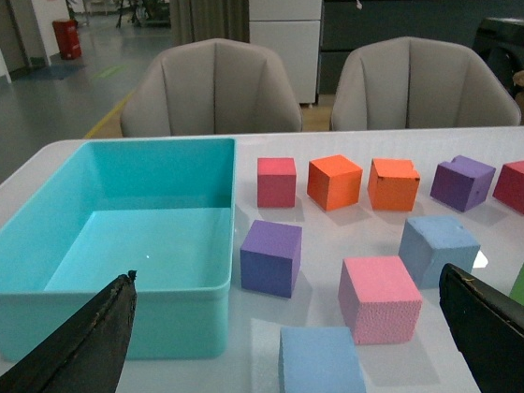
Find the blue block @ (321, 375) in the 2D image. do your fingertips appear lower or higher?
higher
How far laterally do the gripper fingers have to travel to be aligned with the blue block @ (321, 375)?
right 5.1 centimetres
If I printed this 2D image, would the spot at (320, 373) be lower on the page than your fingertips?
yes
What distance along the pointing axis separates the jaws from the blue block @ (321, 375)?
roughly 9.5 centimetres
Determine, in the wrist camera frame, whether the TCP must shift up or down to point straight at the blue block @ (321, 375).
down
